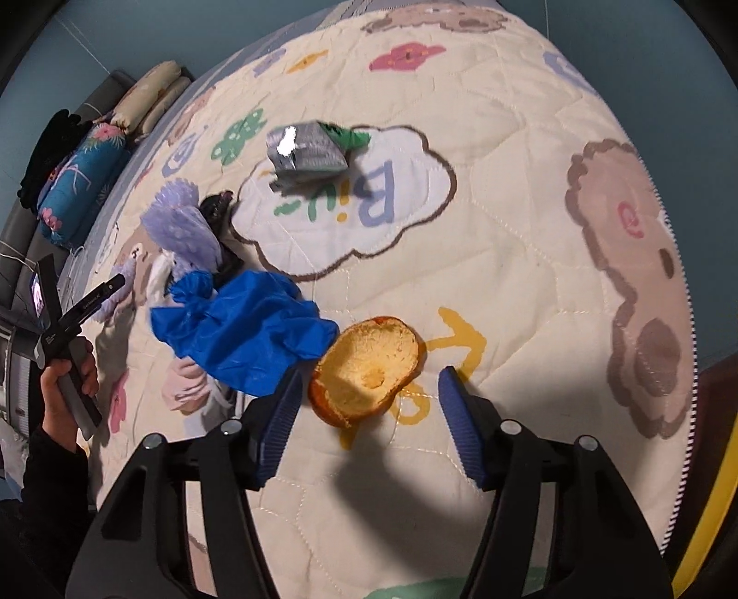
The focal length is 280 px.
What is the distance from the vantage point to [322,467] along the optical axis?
12.6 centimetres

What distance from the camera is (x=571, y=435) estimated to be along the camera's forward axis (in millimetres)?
88

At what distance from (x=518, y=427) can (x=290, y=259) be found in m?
0.164

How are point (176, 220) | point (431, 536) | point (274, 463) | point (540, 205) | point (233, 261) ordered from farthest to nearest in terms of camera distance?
point (233, 261), point (176, 220), point (540, 205), point (431, 536), point (274, 463)

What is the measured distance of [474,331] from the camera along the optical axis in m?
0.123

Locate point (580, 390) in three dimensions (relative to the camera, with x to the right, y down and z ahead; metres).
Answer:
(0.091, 0.040, 0.093)

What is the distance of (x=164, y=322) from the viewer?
12.7cm

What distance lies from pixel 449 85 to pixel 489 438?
0.829 ft

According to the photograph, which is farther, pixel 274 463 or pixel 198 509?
pixel 198 509

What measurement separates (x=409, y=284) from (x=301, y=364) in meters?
0.070

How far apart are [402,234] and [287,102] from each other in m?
0.263

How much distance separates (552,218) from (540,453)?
0.116 metres

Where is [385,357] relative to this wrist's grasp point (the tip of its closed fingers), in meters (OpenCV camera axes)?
(0.006, -0.008, 0.006)

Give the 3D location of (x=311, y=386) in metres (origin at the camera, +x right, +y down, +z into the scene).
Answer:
(-0.025, 0.038, 0.116)

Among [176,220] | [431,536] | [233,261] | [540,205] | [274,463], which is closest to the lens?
[274,463]

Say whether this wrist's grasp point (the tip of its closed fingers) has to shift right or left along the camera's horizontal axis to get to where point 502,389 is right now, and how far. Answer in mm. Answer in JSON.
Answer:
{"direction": "right", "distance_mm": 56}

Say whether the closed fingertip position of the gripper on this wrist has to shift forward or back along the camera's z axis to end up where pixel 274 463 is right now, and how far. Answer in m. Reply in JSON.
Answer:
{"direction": "back", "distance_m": 0.056}

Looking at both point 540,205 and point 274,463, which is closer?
point 274,463

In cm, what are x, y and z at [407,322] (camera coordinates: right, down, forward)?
(1.8, 1.2, 13.9)

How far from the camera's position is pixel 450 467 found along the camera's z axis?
104 mm

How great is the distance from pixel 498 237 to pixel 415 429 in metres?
0.102

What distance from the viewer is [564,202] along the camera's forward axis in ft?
0.399

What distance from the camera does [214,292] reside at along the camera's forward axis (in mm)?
152

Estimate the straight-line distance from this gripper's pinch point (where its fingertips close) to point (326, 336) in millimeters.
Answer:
35

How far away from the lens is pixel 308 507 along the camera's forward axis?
119 mm

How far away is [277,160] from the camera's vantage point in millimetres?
169
